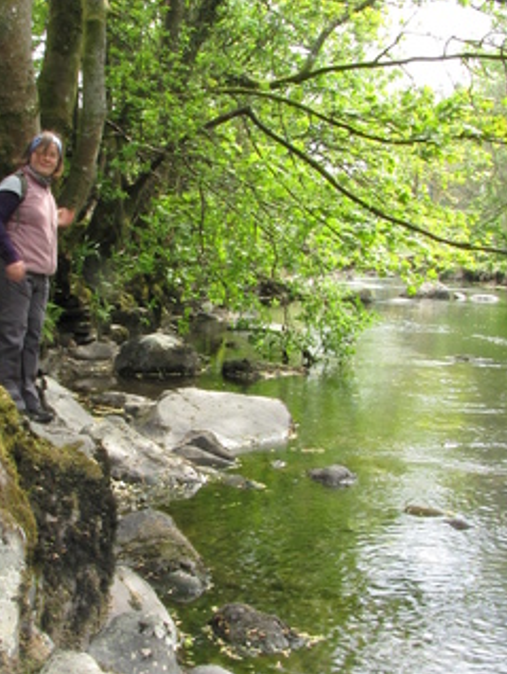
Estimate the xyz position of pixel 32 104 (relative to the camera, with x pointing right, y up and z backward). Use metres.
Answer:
(-2.29, 2.42, -9.36)

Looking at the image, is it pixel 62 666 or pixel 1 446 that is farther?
pixel 1 446

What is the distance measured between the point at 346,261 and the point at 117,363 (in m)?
3.47

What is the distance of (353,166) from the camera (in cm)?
1140

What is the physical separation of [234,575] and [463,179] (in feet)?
26.8

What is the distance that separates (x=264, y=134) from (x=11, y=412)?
8691mm

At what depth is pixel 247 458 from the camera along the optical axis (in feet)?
29.4

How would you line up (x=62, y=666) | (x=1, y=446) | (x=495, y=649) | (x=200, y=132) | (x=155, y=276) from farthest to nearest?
(x=155, y=276) → (x=200, y=132) → (x=495, y=649) → (x=1, y=446) → (x=62, y=666)

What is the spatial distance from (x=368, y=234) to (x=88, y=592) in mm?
7191

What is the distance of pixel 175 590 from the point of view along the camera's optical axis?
5.51 m

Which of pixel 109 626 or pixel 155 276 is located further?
pixel 155 276

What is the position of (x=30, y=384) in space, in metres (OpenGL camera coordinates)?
(-1.47, -0.32, -5.96)

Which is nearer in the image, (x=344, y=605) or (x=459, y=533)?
(x=344, y=605)

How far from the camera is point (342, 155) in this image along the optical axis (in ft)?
37.8

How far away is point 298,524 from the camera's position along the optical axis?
7.01 metres

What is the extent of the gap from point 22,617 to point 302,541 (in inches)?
130

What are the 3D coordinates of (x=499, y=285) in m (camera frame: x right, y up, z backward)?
(10.23, 2.19, -39.97)

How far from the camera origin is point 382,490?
8076 millimetres

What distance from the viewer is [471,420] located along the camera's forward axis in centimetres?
1118

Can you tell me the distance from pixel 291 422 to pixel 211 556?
14.2 feet

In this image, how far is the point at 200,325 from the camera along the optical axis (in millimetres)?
19677

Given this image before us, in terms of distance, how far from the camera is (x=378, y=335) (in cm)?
2026

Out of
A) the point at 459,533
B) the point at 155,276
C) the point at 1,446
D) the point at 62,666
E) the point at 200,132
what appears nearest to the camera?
the point at 62,666
